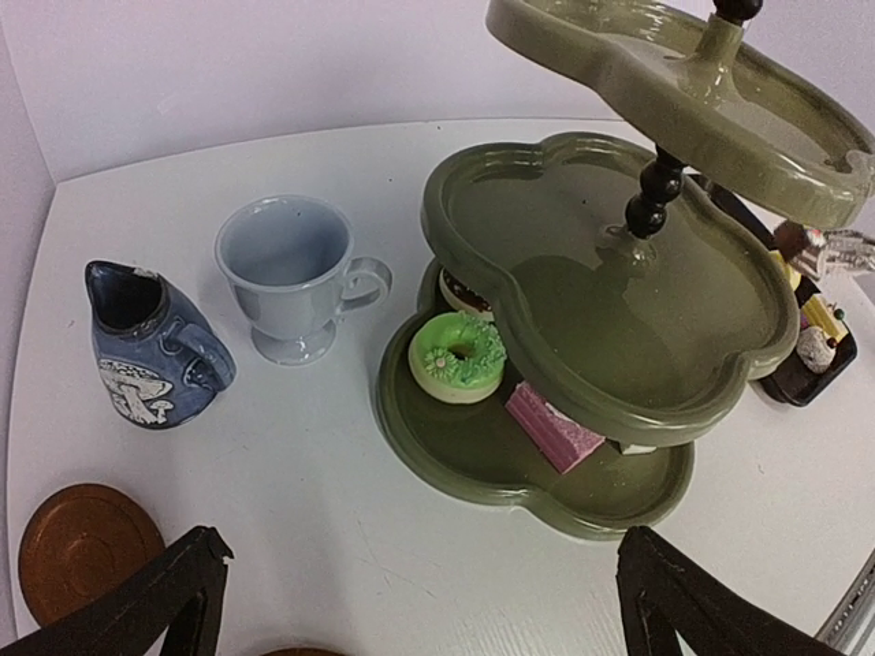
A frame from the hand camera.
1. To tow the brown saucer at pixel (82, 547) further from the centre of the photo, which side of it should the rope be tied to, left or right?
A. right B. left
B
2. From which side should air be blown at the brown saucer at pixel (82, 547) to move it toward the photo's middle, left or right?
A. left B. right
A
